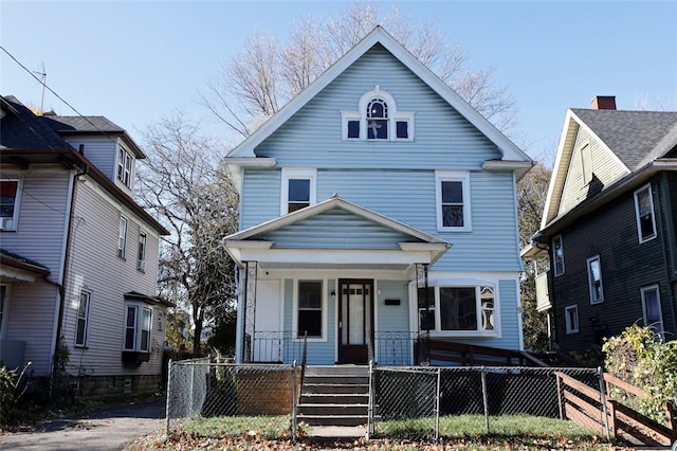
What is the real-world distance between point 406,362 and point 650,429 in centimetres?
621

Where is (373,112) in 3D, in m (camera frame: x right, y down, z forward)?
(1.01, -3.20, 16.72)

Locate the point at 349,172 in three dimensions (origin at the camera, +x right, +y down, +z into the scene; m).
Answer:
(0.31, -1.48, 16.28)

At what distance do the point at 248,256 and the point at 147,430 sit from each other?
13.3 ft

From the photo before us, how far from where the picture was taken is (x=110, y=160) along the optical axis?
20.0m

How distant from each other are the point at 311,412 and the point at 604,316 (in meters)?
12.2

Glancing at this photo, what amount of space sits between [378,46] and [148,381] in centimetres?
1568

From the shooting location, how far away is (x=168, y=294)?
94.1ft

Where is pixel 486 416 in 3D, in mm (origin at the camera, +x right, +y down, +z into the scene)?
(2394, 3098, 9562)

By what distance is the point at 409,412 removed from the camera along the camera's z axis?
11.5m

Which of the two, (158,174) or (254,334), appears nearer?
(254,334)

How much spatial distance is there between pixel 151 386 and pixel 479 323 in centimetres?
1457

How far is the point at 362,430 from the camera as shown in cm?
998

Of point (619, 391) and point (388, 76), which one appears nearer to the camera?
point (619, 391)

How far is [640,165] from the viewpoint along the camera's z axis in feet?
55.4

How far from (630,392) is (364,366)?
526 cm

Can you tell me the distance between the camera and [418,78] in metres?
16.9

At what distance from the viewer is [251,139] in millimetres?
15891

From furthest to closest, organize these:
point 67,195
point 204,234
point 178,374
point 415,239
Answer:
point 204,234, point 67,195, point 415,239, point 178,374

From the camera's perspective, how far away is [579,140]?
2142 centimetres

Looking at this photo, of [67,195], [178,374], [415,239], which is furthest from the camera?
[67,195]

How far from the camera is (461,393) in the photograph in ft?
42.7

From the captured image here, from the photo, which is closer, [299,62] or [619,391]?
[619,391]
